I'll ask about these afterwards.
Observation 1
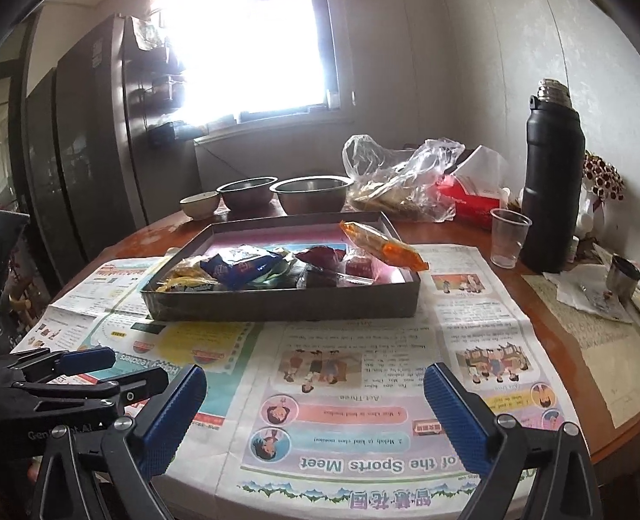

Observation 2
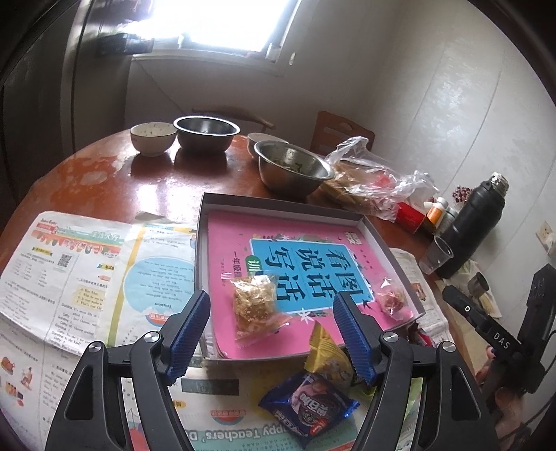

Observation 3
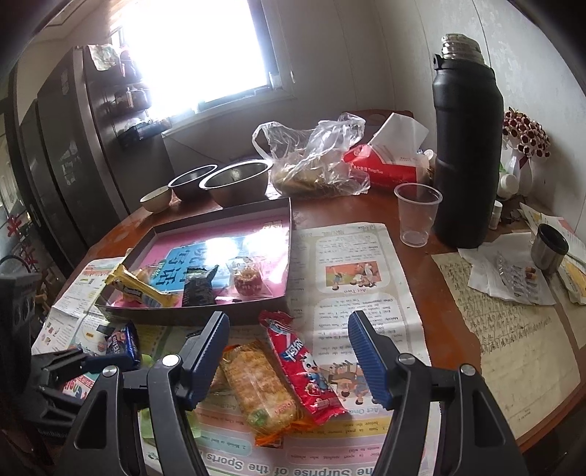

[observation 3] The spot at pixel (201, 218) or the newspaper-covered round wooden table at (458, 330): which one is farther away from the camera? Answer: spot at pixel (201, 218)
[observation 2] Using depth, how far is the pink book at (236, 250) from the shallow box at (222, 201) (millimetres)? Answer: 82
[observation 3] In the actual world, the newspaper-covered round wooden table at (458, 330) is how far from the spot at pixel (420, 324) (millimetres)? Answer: 46
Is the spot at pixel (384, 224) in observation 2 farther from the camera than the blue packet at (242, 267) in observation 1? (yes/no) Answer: yes
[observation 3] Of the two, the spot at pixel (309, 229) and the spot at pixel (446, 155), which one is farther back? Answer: spot at pixel (309, 229)
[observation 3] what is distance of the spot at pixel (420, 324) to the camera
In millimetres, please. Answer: 185
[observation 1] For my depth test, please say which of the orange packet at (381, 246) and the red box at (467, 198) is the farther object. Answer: red box
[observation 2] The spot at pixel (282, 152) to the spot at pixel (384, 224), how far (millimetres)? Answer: 310
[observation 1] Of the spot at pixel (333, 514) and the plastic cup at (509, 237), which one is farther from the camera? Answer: plastic cup at (509, 237)
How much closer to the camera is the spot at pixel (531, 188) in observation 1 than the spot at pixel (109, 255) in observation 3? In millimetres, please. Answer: 168
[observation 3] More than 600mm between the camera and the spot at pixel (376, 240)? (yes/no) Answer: no
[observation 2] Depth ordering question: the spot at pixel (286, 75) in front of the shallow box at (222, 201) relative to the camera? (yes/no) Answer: no
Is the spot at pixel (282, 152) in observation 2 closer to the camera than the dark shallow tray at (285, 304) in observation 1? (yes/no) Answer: no
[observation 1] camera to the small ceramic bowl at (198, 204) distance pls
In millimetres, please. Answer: 619
